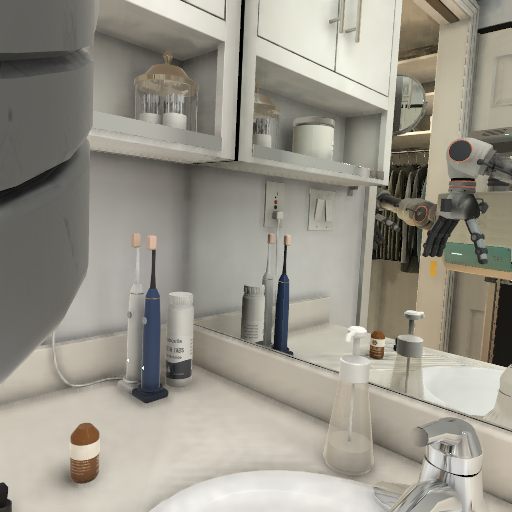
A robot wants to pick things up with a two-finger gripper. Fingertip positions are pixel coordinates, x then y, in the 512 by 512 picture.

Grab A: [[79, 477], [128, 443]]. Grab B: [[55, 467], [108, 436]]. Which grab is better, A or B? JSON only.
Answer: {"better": "B", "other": "misses"}

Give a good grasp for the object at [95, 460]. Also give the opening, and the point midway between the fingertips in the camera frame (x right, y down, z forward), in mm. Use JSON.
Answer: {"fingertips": [[53, 458], [115, 448]], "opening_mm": 68, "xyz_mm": [-198, 228, 506]}

